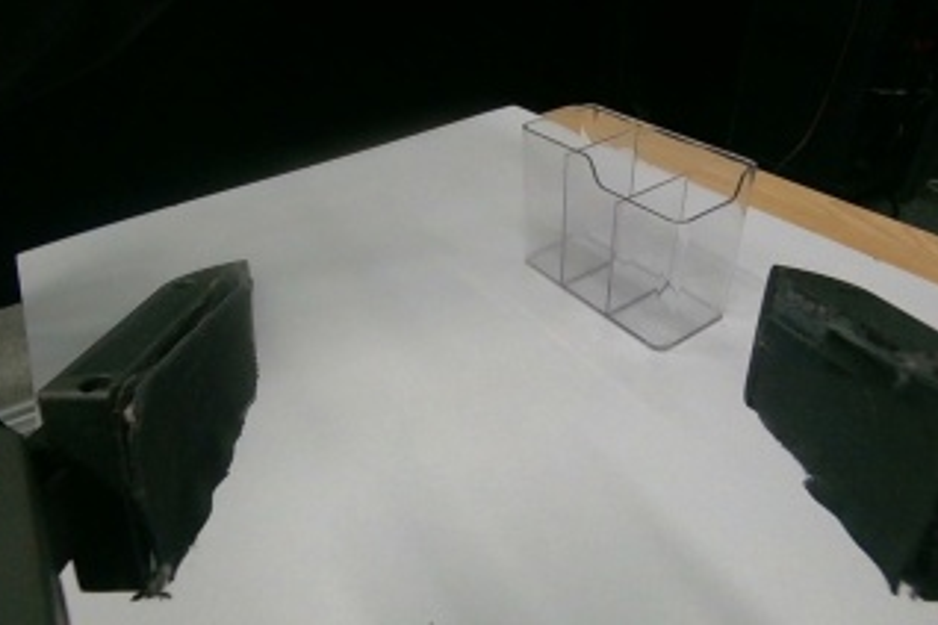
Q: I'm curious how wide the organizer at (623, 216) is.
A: 13.2 cm.
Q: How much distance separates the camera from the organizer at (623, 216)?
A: 35.1 cm.
